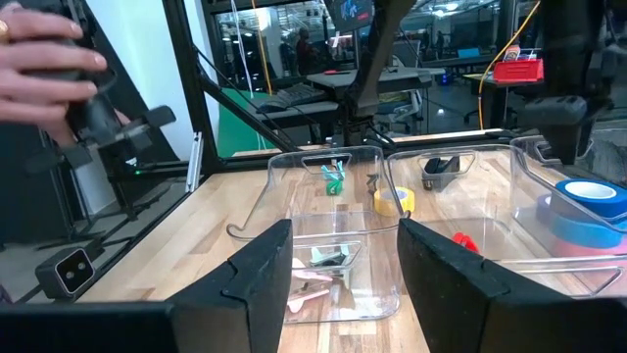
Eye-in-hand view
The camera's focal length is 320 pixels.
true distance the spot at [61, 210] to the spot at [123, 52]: 1.531 meters
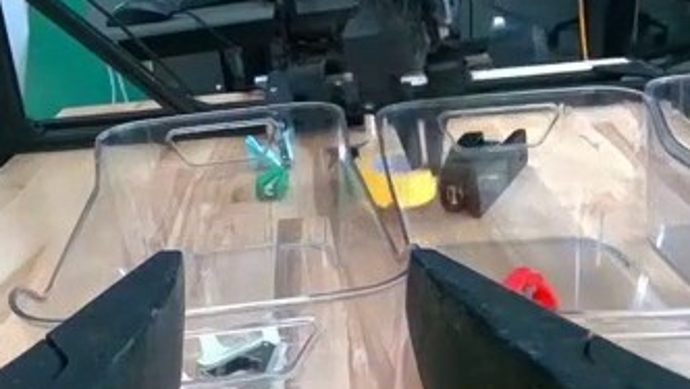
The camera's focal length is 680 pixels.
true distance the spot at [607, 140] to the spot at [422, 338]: 0.602 meters
